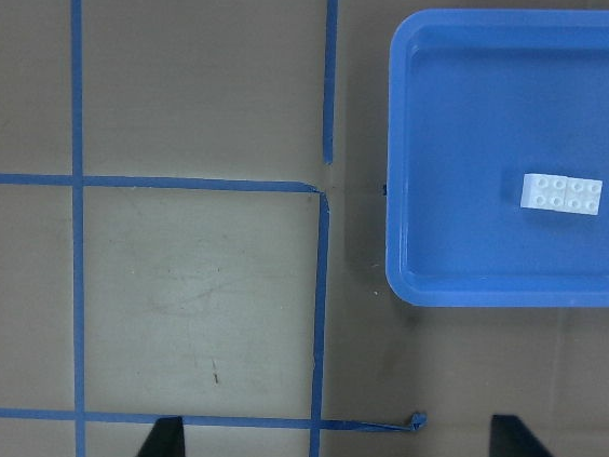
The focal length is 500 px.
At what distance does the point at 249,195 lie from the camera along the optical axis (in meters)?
0.491

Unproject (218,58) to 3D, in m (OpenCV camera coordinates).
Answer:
(-0.082, -0.161, 0.481)

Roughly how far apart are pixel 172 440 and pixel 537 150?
45.6 centimetres

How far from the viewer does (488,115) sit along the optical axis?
480 mm

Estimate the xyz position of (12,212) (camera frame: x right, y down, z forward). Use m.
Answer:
(-0.289, -0.016, 0.493)

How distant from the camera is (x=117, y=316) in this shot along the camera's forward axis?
0.501 m

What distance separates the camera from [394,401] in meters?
0.506

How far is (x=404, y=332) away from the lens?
50.0cm

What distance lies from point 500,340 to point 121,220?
0.395 metres

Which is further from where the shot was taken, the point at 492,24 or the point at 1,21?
the point at 1,21

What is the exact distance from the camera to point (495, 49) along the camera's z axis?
475 mm

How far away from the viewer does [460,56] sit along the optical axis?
47.6cm

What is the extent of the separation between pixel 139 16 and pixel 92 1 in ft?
0.155

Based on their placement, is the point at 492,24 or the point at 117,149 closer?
the point at 492,24

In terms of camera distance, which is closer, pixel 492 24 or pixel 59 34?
pixel 492 24

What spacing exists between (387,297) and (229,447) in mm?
225

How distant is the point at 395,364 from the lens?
50.3 centimetres

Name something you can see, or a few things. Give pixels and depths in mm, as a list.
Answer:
- tray (406, 284): 463 mm
- blocks (563, 192): 466 mm
